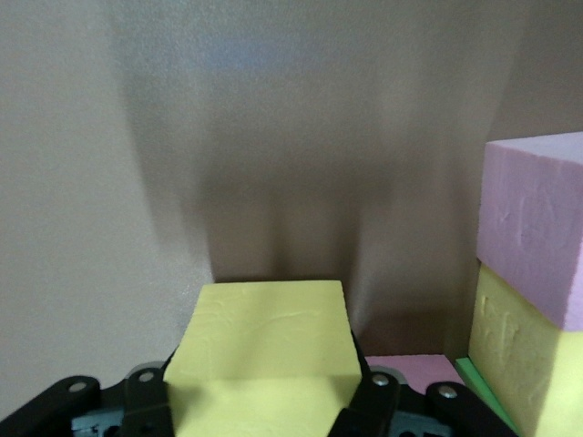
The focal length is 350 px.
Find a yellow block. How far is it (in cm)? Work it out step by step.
Location: (264, 364)
Edges: (172, 359), (357, 359)
Apparent size = 357 - 172 = 185 px
Actual size ≈ 6.3 cm
Distance = focal length * actual size / apparent size = 350 * 6.3 / 185 = 11.9 cm
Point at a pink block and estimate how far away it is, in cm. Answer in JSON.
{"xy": [531, 209], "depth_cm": 13.5}
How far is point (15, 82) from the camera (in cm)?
14.0
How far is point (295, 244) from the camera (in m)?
0.172
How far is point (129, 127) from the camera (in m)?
0.149
